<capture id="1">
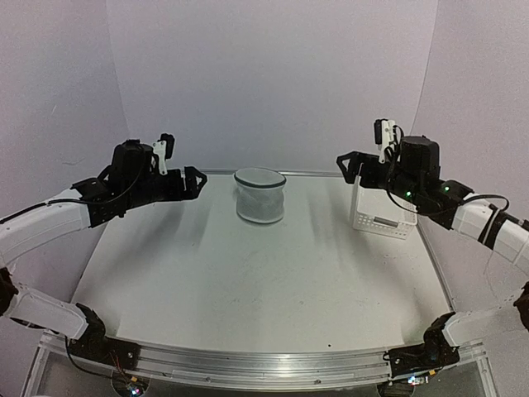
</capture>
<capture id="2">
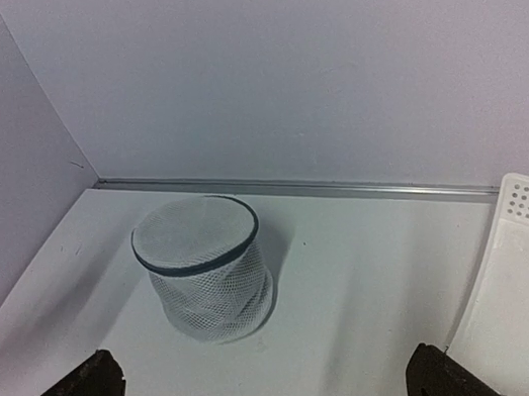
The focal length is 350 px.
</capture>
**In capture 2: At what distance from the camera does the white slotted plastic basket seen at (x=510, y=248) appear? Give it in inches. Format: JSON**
{"estimate_in": 15.7}

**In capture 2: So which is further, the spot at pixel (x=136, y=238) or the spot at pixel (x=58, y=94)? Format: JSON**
{"estimate": "spot at pixel (x=58, y=94)"}

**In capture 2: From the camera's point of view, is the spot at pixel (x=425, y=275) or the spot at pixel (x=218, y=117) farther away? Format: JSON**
{"estimate": "spot at pixel (x=218, y=117)"}

